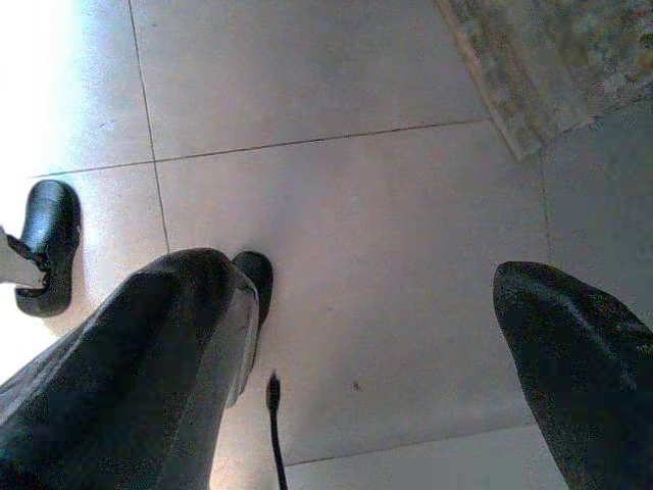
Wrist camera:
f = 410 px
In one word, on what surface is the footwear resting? Floor
Are the camera and the black shoe at (x=45, y=239) less than 1000 mm apart? yes
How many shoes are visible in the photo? Two shoes are visible.
Please give distance of the tiled floor at (x=337, y=185) from the spot at pixel (x=151, y=162). Roughly 273 mm in a straight line.
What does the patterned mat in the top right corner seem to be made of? The mat seems to be made of woven fabric.
